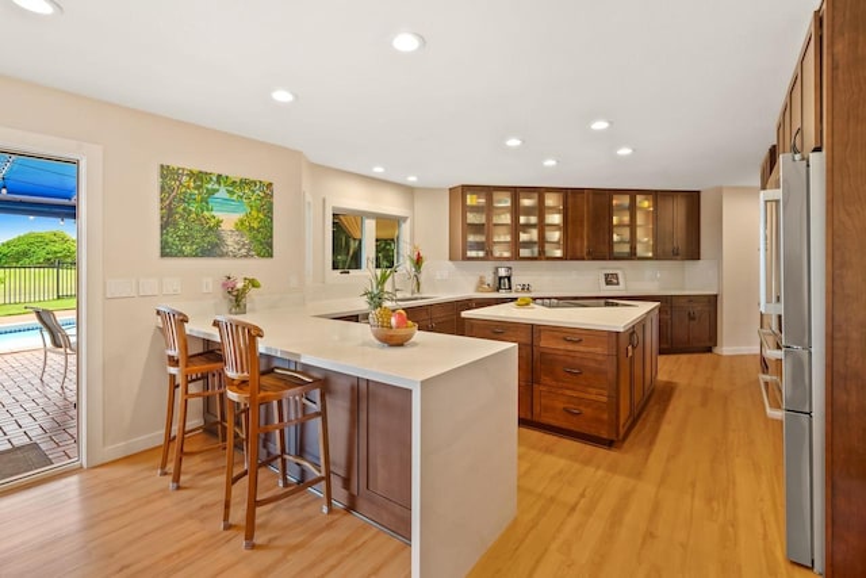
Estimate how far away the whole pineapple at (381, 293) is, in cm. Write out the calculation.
Opposite edges: (380, 268), (374, 325)
Physical span ≈ 28.6 cm
Span in pixels = sqrt((380 - 374)^2 + (325 - 268)^2) = 57 px
Focal length ≈ 420 px
Distance from the camera = focal length * physical span / span in pixels = 420 * 28.6 / 57 = 210.7 cm
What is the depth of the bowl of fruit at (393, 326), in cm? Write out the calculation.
Opposite edges: (369, 326), (417, 326)
Physical span ≈ 23.2 cm
Span in pixels = 417 - 369 = 48 px
Distance from the camera = focal length * physical span / span in pixels = 420 * 23.2 / 48 = 203.0 cm
